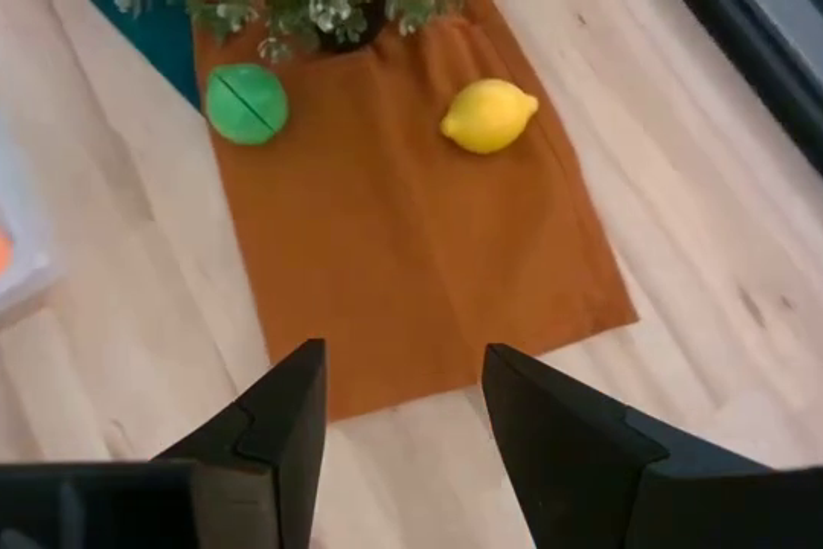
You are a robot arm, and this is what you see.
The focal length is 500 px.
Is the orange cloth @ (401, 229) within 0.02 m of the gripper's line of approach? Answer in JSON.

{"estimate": false}

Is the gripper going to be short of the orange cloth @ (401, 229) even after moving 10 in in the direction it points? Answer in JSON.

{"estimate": false}

